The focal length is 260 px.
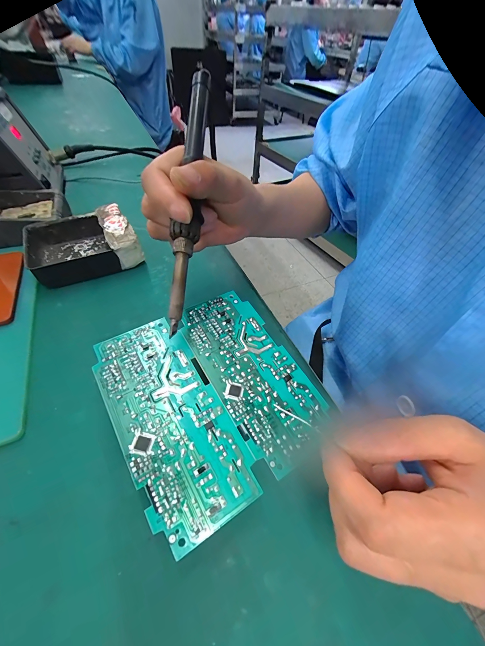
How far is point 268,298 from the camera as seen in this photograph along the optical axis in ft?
4.181

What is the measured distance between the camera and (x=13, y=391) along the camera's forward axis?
18.3 cm

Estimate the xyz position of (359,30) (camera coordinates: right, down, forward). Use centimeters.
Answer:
(66.4, -166.7, 150.3)

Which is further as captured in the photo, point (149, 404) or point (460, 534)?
point (149, 404)

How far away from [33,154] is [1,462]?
14.20 inches

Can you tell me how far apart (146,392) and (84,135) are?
0.709m

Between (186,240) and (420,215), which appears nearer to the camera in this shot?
(186,240)

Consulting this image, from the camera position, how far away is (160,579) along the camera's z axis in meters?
0.129

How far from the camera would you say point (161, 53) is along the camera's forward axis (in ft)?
4.737

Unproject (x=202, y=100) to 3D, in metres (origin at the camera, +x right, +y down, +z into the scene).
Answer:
(-0.029, -0.161, 0.191)

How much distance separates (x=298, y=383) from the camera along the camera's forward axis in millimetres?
182

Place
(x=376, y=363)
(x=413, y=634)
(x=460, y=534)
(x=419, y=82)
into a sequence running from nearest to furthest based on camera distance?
1. (x=460, y=534)
2. (x=413, y=634)
3. (x=419, y=82)
4. (x=376, y=363)

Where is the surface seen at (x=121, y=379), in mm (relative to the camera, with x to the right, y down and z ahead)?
(-76, 36, 167)

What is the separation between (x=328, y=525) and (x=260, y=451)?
5.2 cm

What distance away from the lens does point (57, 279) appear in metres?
0.245

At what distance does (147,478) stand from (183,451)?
22mm

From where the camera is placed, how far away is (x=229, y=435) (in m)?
0.157

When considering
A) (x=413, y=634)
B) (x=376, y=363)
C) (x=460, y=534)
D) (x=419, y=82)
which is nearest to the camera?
(x=460, y=534)

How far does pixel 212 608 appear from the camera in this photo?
0.124m

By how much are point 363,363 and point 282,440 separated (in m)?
0.160

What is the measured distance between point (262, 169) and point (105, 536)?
212.0 centimetres

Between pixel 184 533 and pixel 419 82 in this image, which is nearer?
pixel 184 533

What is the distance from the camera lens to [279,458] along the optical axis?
15.4cm
